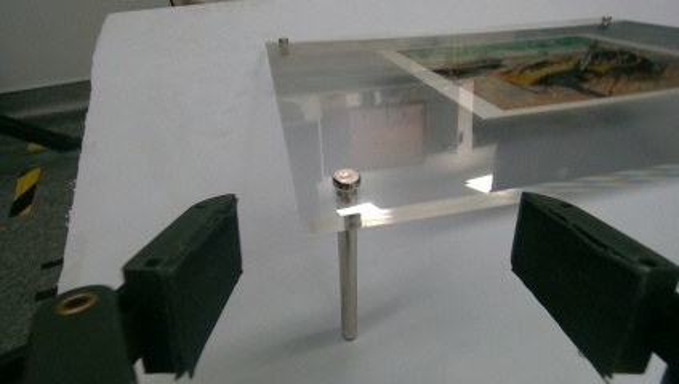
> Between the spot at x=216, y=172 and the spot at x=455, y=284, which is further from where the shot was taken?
The spot at x=216, y=172
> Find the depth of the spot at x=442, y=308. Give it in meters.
0.142 m
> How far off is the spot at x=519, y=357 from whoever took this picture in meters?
0.129 m
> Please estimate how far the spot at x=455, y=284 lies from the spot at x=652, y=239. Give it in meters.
0.105 m
